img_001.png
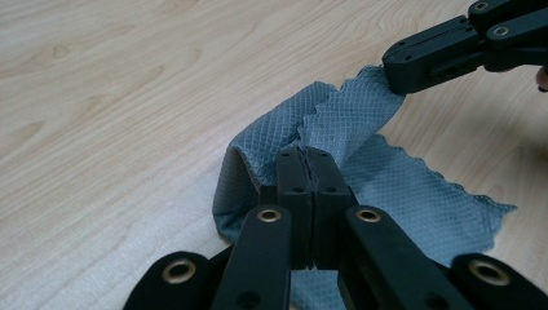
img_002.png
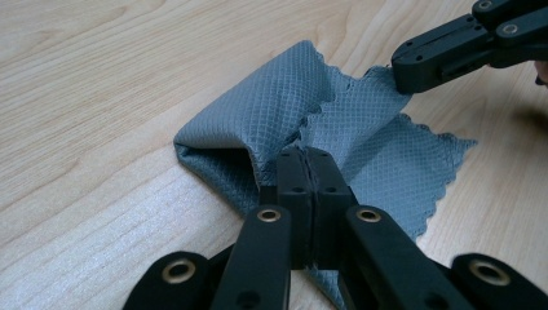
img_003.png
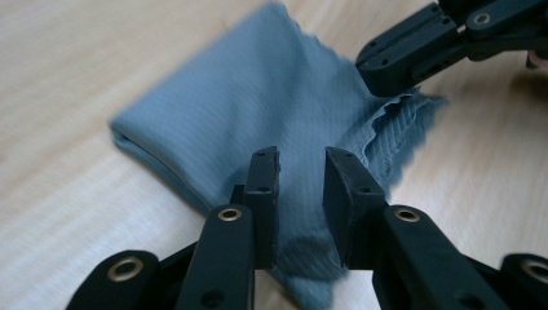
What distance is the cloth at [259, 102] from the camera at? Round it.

0.12m

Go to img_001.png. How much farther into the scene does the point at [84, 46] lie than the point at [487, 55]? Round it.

0.09m

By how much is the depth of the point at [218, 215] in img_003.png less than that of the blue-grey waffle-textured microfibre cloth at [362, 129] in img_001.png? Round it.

0.05m

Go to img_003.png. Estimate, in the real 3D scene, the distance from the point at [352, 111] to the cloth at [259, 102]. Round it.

0.05m

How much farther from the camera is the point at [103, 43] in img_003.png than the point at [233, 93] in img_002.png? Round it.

0.03m

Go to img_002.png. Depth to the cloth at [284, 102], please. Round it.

0.12m

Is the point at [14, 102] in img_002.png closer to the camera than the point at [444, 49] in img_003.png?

no

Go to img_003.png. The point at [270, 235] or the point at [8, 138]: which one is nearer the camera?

the point at [270, 235]

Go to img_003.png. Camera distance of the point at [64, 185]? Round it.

0.12m

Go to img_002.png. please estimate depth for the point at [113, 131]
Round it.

0.14m

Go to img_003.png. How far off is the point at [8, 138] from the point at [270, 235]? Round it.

0.13m

